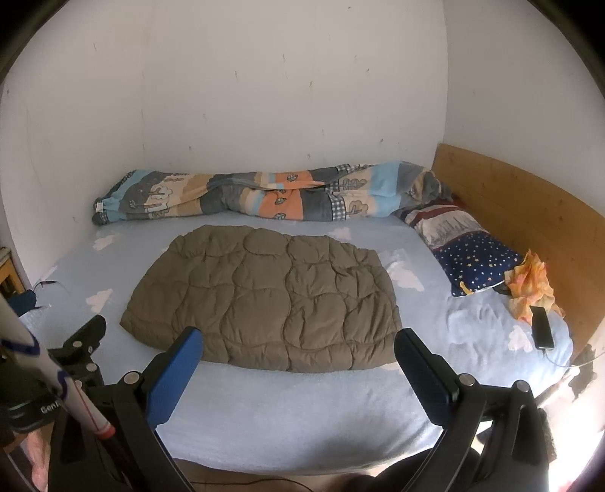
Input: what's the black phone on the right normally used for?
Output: It's normally used for calls, messages and apps.
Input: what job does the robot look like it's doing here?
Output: It looks like it's folding or tidying bedding on a bed.
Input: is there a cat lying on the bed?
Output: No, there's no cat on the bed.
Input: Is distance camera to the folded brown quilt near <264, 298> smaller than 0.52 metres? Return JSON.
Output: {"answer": true}
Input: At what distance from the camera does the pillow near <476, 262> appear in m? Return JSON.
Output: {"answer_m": 0.589}
